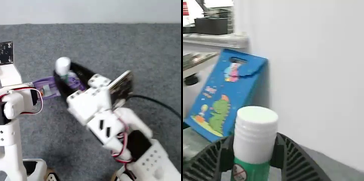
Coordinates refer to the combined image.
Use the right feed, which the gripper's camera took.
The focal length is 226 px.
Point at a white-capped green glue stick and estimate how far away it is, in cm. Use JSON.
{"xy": [250, 162], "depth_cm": 11.5}
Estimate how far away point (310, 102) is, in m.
0.57
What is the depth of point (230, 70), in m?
0.67
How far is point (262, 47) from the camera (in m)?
0.63
